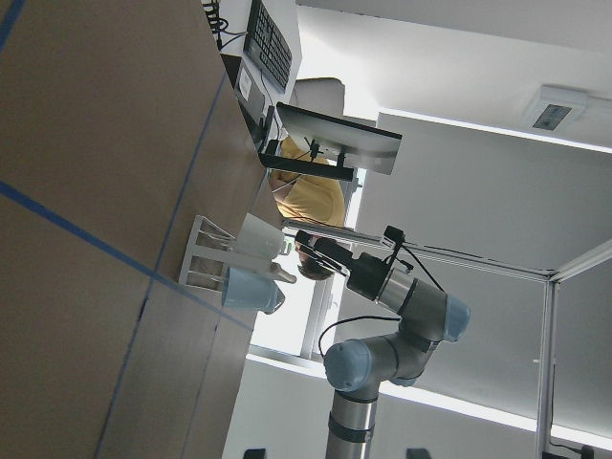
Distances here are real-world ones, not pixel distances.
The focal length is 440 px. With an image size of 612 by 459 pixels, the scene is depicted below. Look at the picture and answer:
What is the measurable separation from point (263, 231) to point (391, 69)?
81.91 inches

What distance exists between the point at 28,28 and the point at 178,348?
63.8 cm

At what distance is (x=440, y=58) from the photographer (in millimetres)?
2400

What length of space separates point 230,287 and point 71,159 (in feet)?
1.27

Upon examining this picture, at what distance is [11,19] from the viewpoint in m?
0.37

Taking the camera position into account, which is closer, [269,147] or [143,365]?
[143,365]

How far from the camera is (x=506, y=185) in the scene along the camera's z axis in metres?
2.81

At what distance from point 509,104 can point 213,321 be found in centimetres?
232.6

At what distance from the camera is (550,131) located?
2.73 metres

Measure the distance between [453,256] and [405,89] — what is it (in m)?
1.59

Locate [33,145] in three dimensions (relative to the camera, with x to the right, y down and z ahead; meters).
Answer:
(-0.261, -0.083, 0.425)

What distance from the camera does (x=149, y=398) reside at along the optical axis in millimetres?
788

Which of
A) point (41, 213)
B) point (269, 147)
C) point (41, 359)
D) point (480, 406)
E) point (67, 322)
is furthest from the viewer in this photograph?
point (480, 406)

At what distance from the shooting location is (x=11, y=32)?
1.232 feet

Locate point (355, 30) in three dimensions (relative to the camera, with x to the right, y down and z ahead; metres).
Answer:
(0.260, -1.076, 2.369)

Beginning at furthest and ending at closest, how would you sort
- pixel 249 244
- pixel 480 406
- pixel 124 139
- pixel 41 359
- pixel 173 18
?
pixel 480 406 > pixel 249 244 > pixel 173 18 > pixel 124 139 > pixel 41 359

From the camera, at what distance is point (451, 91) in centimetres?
264.1

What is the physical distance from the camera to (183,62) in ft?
2.20

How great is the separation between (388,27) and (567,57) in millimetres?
888

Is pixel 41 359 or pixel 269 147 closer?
pixel 41 359

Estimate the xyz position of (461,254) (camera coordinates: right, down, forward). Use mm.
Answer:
(511, 75, 1467)

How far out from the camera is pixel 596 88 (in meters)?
2.32

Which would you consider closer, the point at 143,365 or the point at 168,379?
the point at 143,365
